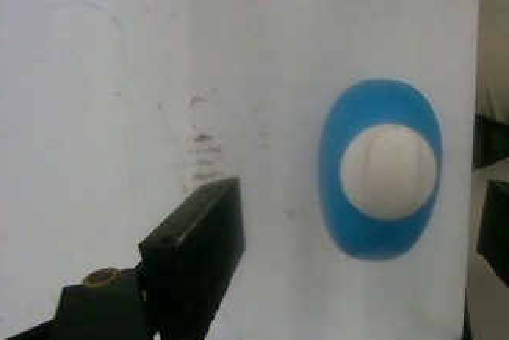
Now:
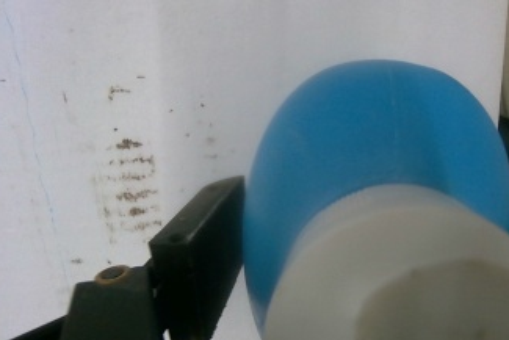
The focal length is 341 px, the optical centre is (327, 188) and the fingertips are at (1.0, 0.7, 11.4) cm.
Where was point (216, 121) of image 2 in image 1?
[267, 121]
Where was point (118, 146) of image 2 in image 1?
[195, 139]
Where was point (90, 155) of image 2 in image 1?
[174, 147]
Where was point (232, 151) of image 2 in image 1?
[278, 142]
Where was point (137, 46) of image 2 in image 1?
[212, 68]
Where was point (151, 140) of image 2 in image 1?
[219, 135]
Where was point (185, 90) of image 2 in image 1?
[245, 99]
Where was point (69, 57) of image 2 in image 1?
[165, 76]
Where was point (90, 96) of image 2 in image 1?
[177, 104]
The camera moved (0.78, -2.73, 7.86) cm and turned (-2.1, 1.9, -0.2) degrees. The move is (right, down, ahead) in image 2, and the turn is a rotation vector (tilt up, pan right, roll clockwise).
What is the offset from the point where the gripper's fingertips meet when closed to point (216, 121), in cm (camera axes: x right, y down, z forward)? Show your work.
Match in image 1: (267, 121)
Lens distortion: small
With the camera's turn undone = (267, 121) rotated by (2.1, -1.9, 0.2) degrees = (255, 107)
Parallax in x = 255 - 216 = 39 px
Pixels from centre = 255 - 327 = -72 px
Depth = (focal length · move right - pixels from centre · move ahead) / parallax = (341 · 0.78 - (-72) · 7.86) / 39 = (265.98 - (-565.92)) / 39 = 831.9 / 39 = 21.3 cm
Right of the camera = (x - centre x) · depth / focal length = (216 - 327) · 21.3 / 341 = -6.9 cm
Down from the camera = (y - centre y) · depth / focal length = (121 - 188) · 21.3 / 341 = -4.2 cm
From the fingertips = (right, down, depth) - fingertips = (-6.9, -4.2, 21.3) - (1.0, 0.7, 11.4) = (-7.9, -4.9, 9.9) cm
Between the fingers? no
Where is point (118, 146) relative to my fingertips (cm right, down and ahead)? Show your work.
Match in image 1: (195, 139)
Lens distortion: small
With the camera's turn undone = (195, 139) rotated by (2.1, -1.9, 0.2) degrees = (181, 125)
Parallax in x = 181 - 118 = 63 px
Pixels from centre = 181 - 327 = -146 px
Depth = (focal length · move right - pixels from centre · move ahead) / parallax = (341 · 0.78 - (-146) · 7.86) / 63 = (265.98 - (-1147.56)) / 63 = 1413.54 / 63 = 22.4 cm
Right of the camera ≈ -13.9 cm
Down from the camera ≈ -2.8 cm
From the fingertips = (right, down, depth) - fingertips = (-13.9, -2.8, 22.4) - (1.0, 0.7, 11.4) = (-14.9, -3.5, 11.0) cm
Between the fingers? no
